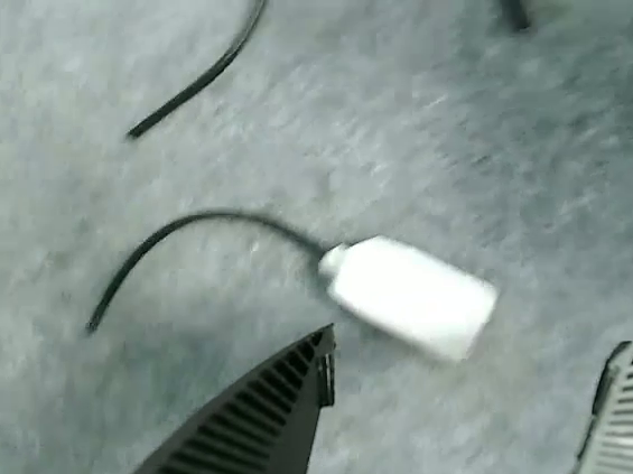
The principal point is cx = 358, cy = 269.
**Question:** quick one: x, y, z of the white plug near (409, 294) from the camera in millimeters? axes x right, y down, z forward.
**Answer:** [17, 8, 170]

